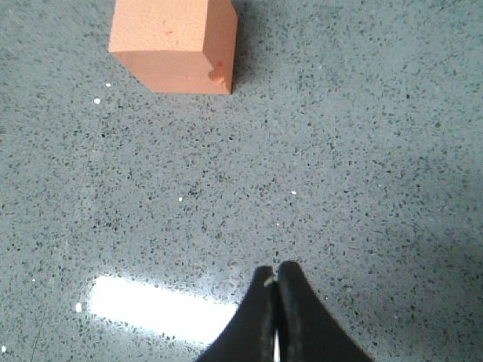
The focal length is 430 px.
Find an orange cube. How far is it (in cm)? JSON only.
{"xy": [172, 36], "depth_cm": 25.2}
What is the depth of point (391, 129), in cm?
28.3
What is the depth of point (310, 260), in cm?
27.5
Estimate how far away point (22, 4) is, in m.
0.353
